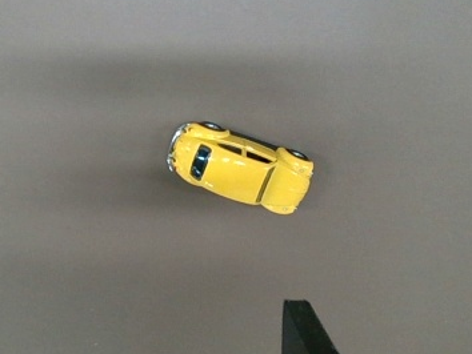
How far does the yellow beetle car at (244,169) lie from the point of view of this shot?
36.7 centimeters
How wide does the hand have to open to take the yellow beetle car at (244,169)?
4.7 centimeters
